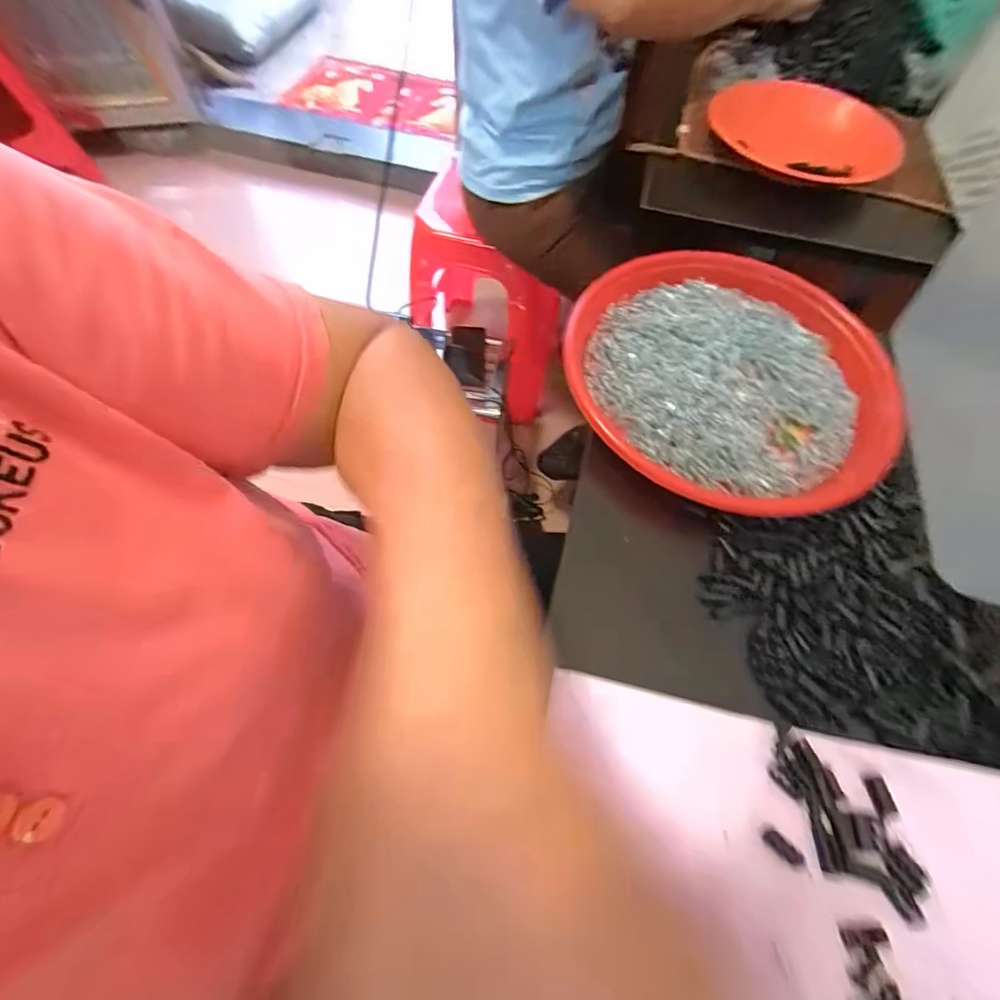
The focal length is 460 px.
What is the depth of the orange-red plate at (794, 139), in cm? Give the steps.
Opposite edges: (708, 104), (904, 158)
Real size: about 22.6 cm
Size in pixels = sqrt((904 - 708)^2 + (158 - 104)^2) = 203 px
Distance = focal length * real size / size in pixels = 460 * 22.6 / 203 = 51.2 cm
